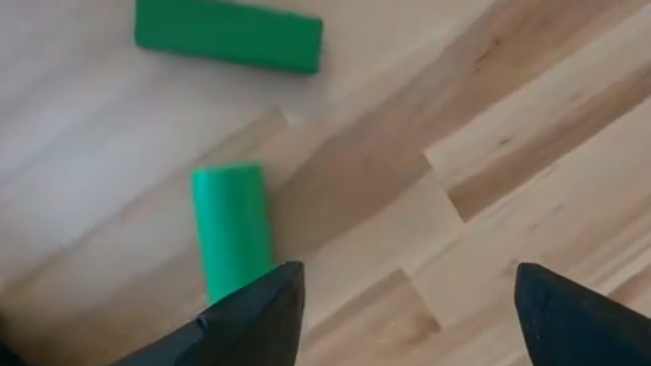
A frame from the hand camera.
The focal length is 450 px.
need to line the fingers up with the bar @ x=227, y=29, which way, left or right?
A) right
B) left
B

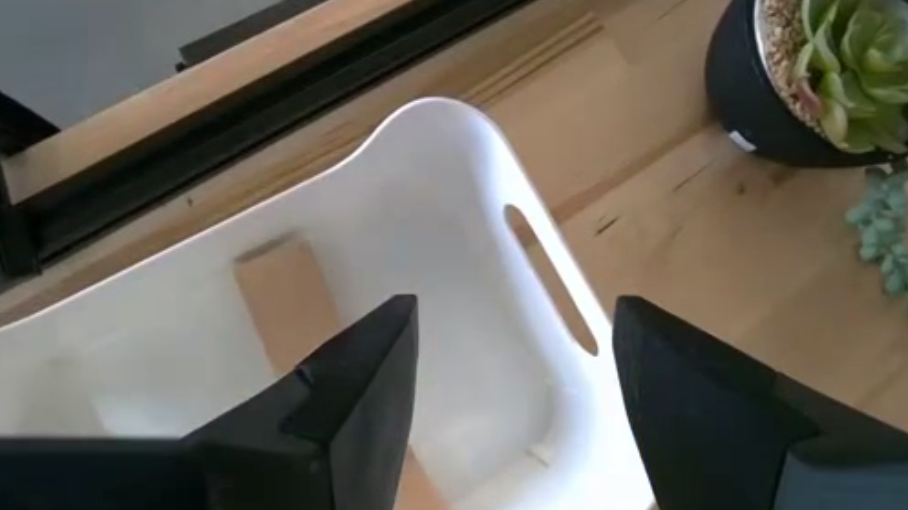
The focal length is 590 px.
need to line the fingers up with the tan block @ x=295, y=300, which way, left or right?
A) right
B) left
B

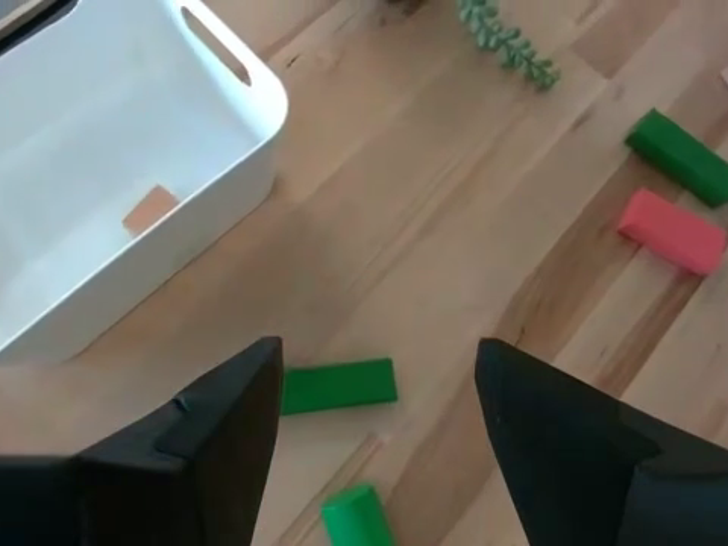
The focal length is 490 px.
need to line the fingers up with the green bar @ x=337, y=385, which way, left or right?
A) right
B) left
B

